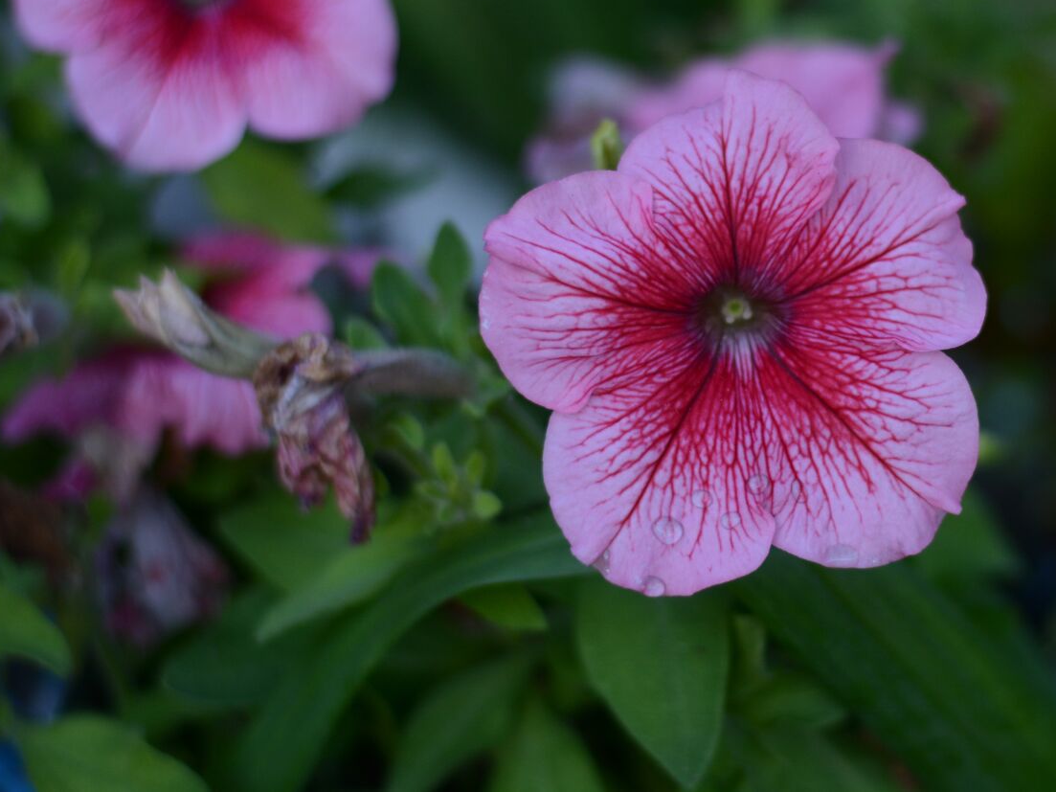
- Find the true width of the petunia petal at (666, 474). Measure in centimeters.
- Around 3.3 centimeters
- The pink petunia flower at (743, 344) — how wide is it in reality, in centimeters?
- Around 6.8 centimeters
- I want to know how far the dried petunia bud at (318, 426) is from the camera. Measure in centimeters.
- Around 26.0 centimeters
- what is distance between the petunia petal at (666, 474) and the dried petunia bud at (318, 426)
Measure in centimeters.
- Around 4.7 centimeters
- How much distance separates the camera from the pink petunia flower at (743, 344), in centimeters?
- Around 27.9 centimeters
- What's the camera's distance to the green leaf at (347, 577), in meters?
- Around 0.290 meters
